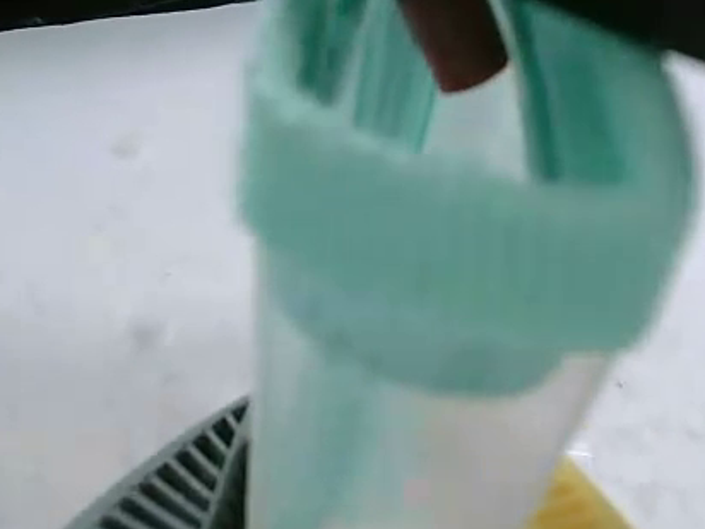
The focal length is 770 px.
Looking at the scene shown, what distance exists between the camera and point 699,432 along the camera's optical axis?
29.9 cm

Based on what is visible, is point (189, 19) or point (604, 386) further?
point (189, 19)

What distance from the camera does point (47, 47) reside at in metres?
0.420

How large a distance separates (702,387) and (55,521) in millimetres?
247

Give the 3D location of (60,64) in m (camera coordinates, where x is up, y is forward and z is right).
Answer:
(0.107, 0.410, -0.157)

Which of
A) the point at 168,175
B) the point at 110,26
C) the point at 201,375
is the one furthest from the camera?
the point at 110,26

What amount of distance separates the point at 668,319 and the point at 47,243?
0.876 feet

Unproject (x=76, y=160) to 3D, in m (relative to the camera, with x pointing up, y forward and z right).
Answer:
(0.049, 0.362, -0.131)

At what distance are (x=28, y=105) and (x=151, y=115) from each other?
0.061 metres

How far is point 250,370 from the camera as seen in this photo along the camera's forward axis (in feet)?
0.962

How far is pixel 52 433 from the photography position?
266 mm

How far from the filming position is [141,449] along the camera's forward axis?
0.873 ft

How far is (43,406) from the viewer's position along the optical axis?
0.896ft

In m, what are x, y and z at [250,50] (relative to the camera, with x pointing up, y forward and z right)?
(0.122, 0.439, -0.058)

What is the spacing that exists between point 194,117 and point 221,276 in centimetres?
10.9

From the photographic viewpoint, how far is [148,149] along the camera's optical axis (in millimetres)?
373

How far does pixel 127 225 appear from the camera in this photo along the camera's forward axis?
0.338 metres

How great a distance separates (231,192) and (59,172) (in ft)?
0.265

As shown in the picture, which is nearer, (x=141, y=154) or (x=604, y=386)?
(x=604, y=386)

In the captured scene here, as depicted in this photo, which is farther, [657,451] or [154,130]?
[154,130]

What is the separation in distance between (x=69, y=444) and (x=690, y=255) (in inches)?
11.08

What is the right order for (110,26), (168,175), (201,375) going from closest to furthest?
(201,375) < (168,175) < (110,26)

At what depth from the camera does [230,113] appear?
39.9 centimetres
